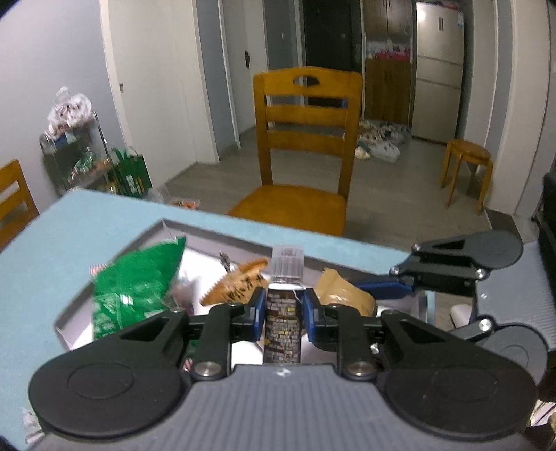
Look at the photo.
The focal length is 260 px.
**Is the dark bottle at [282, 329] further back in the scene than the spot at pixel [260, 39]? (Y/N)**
N

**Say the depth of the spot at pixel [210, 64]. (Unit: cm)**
Roughly 184.5 centimetres.

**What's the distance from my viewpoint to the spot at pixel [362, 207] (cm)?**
The spot at pixel [362, 207] sits about 164.3 centimetres away.

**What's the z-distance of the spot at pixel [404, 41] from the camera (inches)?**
It's about 89.6 inches away.

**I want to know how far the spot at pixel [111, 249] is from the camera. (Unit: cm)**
Somewhere near 31.1 centimetres.

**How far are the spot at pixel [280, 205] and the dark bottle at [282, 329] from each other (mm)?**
About 838 millimetres, straight-line.

